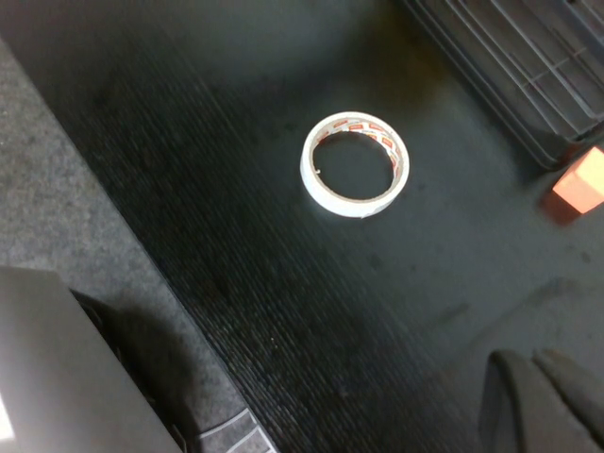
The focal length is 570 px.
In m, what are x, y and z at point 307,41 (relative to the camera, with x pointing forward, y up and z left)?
(0.546, 0.188, -0.007)

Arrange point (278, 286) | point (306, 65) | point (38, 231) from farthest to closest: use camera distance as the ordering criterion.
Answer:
point (38, 231) → point (306, 65) → point (278, 286)

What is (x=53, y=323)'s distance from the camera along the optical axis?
754mm

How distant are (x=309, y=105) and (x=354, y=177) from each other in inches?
3.17

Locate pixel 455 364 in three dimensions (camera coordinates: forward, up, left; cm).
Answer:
(46.5, -10.2, -12.5)

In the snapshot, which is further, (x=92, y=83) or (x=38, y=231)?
(x=38, y=231)

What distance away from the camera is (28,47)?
0.51 meters

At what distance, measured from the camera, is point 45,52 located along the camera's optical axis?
50.8 centimetres

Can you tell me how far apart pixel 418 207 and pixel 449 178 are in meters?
0.04

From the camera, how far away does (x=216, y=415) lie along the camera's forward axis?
1.09m

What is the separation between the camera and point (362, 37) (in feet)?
1.82

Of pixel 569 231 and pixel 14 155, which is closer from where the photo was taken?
pixel 569 231

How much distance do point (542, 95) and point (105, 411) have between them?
624mm

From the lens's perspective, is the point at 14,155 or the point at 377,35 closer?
the point at 377,35

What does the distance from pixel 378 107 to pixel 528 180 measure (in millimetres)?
153

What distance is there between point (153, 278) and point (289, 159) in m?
0.72

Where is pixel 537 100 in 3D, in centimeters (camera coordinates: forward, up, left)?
(52.8, 12.7, -21.7)

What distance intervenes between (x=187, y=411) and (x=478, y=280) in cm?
75.2

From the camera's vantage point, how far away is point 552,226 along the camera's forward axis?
517 millimetres

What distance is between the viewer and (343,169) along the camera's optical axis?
0.51 meters

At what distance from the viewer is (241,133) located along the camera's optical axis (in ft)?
1.67

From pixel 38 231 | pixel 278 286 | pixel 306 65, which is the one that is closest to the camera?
pixel 278 286

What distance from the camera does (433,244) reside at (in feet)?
1.63
